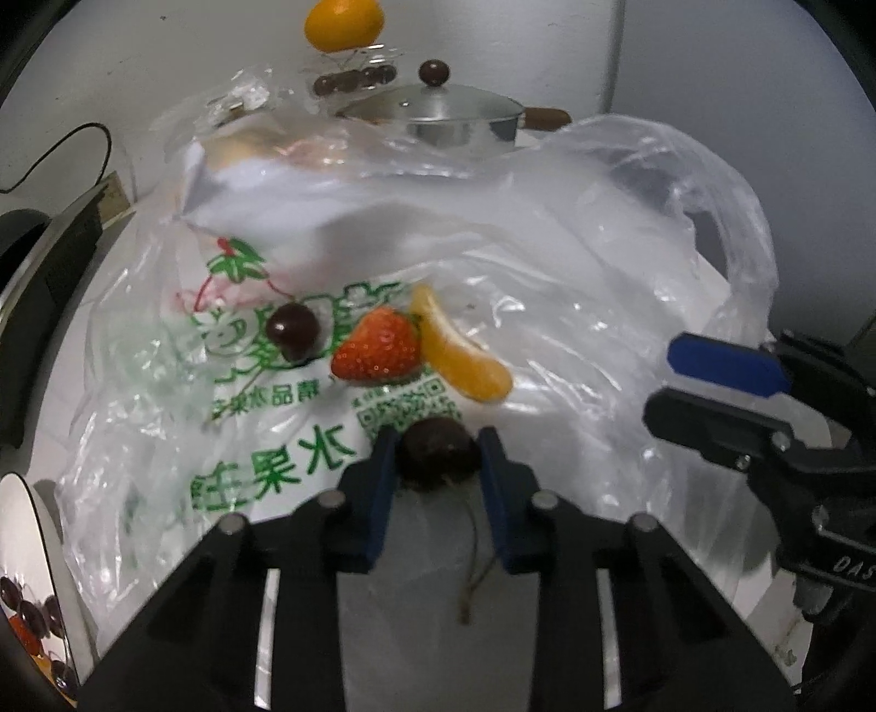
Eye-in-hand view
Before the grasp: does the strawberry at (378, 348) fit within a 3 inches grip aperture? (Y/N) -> Y
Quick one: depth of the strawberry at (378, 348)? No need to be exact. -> The camera sees the strawberry at (378, 348) at a depth of 13 centimeters.
